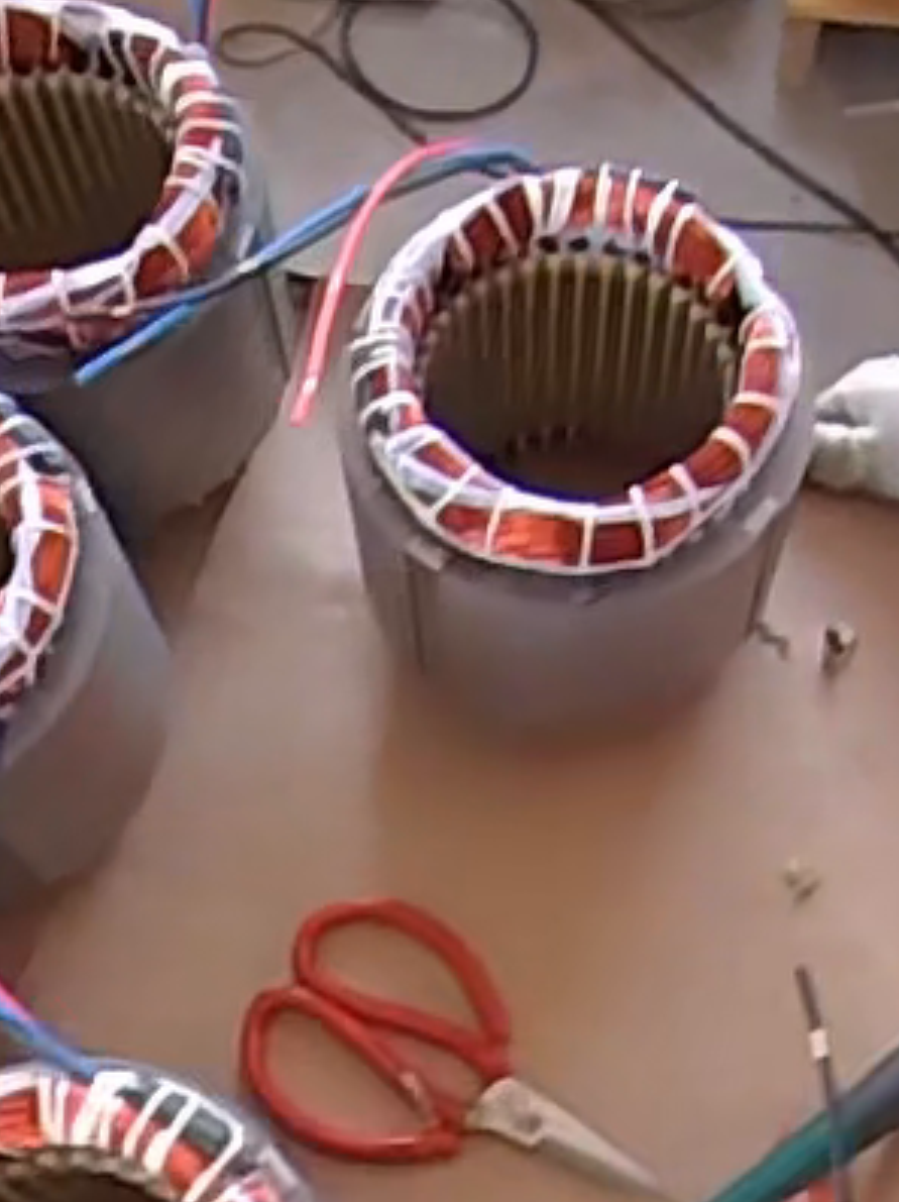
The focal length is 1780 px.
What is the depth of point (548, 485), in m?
0.57
